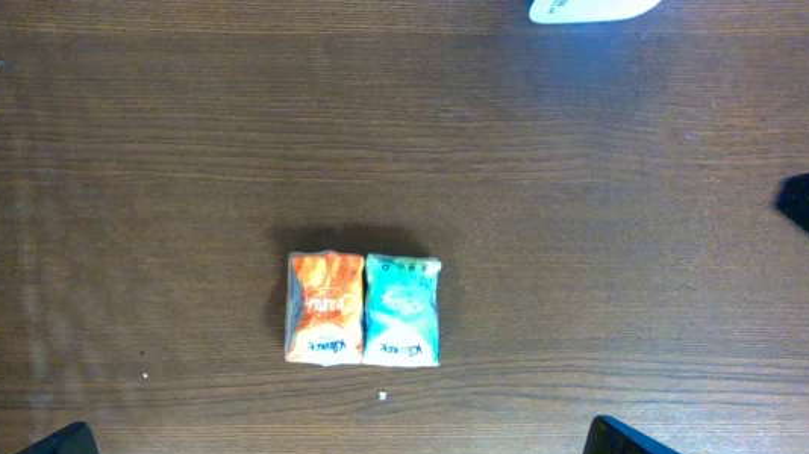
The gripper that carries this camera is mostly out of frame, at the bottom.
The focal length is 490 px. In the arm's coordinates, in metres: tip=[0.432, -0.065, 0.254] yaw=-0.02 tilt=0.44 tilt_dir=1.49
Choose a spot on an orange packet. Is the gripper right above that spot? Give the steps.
Orange packet: at (324, 282)
Spot straight below the gripper: (333, 317)
Gap right in the picture ≈ -0.006 m
Gap up in the picture ≈ 0.023 m
Picture right, in the arm's axes = (cos(yaw), sin(yaw)) = (cos(-0.02), sin(-0.02)) = (1.000, -0.020)
Picture up, in the arm's axes = (-sin(yaw), cos(yaw)) = (0.020, 1.000)
Move = gap right × picture right + gap up × picture up = -0.006 × (1.000, -0.020) + 0.023 × (0.020, 1.000) = (-0.006, 0.023) m
New position = tip + move = (0.432, -0.065) + (-0.006, 0.023) = (0.426, -0.042) m
Distance to move = √((-0.006)² + 0.023²) = 0.024 m
Lined up (within 0.02 m)? 0.024 ≥ 0.02, so no
